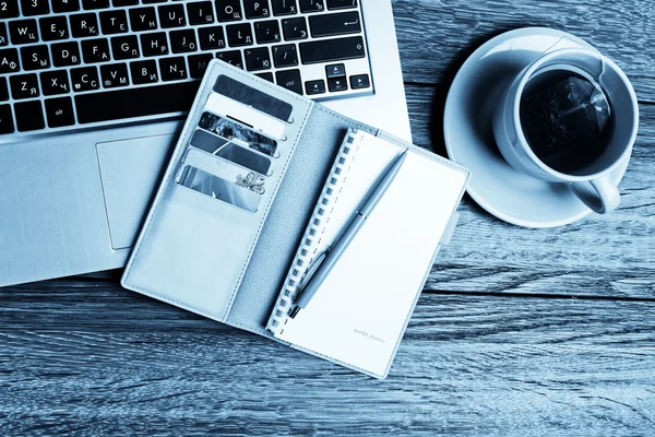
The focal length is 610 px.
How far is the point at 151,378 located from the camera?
0.55 metres

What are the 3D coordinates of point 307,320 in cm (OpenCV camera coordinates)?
(-2, 9, 52)

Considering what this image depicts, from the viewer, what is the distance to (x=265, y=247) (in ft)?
1.72

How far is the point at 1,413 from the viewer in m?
0.54

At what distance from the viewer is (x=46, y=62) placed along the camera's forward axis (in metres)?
0.50

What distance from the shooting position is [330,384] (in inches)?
22.4

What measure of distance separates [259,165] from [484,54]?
226mm

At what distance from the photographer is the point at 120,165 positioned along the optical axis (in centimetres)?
50

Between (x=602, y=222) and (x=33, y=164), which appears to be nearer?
(x=33, y=164)

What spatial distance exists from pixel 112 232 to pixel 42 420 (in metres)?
0.19

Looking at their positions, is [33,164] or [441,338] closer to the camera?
[33,164]

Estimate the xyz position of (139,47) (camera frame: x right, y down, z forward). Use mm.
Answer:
(-156, -141, 507)

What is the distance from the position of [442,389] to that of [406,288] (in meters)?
0.12

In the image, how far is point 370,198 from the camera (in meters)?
0.52

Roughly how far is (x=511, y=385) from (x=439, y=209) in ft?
0.64

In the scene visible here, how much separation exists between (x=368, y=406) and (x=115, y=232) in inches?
11.0

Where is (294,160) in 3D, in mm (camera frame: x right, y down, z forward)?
(-29, -50, 525)

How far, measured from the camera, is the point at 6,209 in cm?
49

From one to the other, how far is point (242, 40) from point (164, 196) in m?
0.15

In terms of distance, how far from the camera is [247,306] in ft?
1.72
